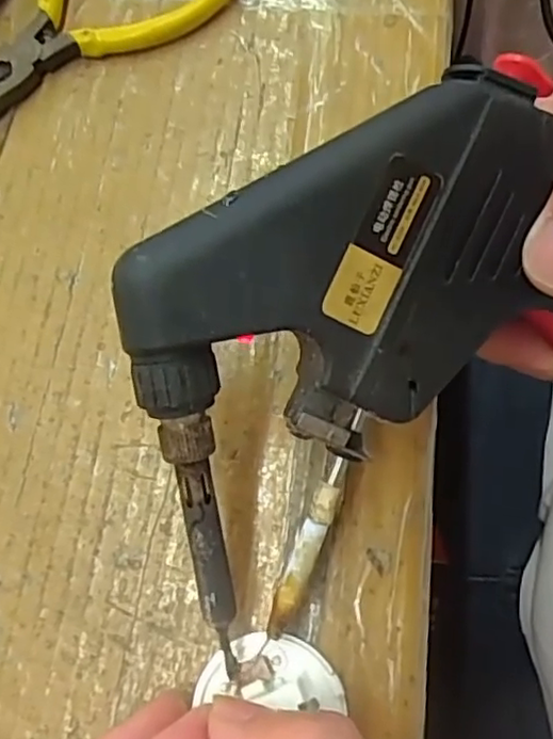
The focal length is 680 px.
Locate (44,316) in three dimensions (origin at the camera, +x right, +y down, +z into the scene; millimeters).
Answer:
(-74, -17, 216)

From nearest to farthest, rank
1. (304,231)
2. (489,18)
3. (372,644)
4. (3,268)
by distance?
(304,231) → (372,644) → (3,268) → (489,18)

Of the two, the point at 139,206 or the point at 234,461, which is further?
the point at 139,206

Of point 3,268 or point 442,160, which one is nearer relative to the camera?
point 442,160

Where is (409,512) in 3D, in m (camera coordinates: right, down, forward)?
(0.037, 0.040, 0.195)

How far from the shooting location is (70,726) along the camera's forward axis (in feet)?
0.601

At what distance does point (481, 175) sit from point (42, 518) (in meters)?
0.151

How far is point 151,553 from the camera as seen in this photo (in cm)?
19.5

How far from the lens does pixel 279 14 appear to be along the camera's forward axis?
244mm

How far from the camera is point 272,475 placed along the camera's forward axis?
0.655ft

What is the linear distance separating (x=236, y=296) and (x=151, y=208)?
9.3 cm

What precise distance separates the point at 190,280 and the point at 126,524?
8.5 cm

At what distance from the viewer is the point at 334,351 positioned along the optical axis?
0.155 metres

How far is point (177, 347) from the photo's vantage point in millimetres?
147

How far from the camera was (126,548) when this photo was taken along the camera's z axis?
0.640 ft

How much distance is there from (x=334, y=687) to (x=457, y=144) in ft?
0.448

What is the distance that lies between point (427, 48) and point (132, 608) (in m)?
0.209

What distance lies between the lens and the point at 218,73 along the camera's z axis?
0.239m

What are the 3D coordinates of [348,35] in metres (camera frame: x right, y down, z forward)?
(0.026, -0.121, 0.239)

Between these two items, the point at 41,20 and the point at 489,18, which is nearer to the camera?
the point at 41,20

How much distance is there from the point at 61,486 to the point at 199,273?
9.1cm

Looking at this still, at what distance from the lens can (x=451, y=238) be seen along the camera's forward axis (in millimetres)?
157

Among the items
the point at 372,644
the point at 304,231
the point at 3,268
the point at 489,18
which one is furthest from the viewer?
the point at 489,18
